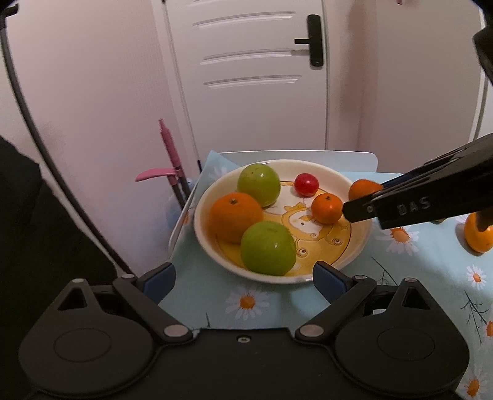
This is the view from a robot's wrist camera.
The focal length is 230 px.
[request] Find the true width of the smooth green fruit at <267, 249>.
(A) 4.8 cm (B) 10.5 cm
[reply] (A)
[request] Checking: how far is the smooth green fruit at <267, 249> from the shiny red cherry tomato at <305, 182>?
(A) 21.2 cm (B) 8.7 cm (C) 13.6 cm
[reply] (C)
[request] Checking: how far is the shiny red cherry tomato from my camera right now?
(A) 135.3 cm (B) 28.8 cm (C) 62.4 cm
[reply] (B)
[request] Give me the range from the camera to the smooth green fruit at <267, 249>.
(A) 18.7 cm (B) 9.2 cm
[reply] (A)
